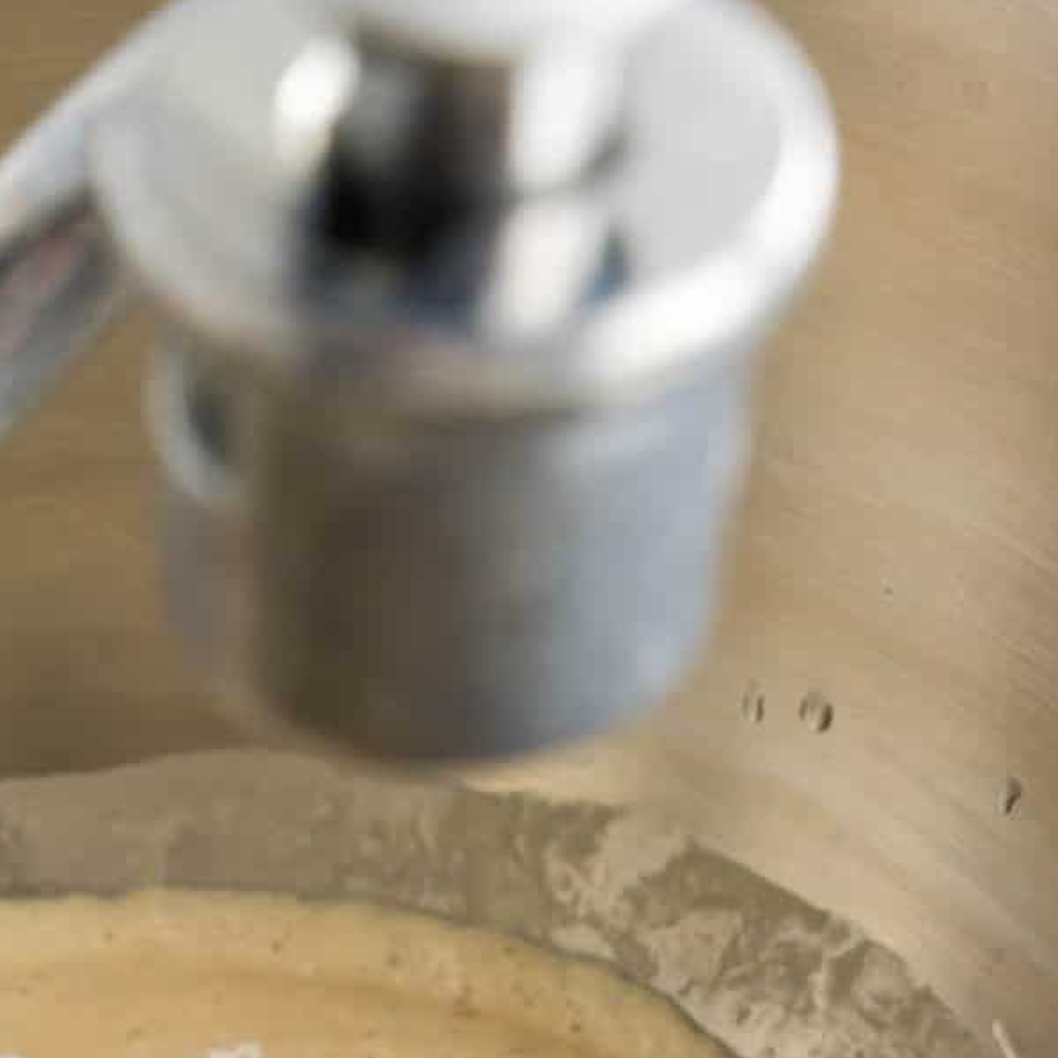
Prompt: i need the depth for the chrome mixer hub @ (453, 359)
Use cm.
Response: About 25.0 cm.

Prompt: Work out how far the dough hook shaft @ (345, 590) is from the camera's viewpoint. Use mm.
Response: About 267 mm.

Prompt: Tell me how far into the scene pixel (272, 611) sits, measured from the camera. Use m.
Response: About 0.271 m.

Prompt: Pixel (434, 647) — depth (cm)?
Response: About 26.7 cm.

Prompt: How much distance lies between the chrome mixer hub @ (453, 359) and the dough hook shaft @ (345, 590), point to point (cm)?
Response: About 2.0 cm.

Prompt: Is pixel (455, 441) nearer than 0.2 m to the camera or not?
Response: Nope.

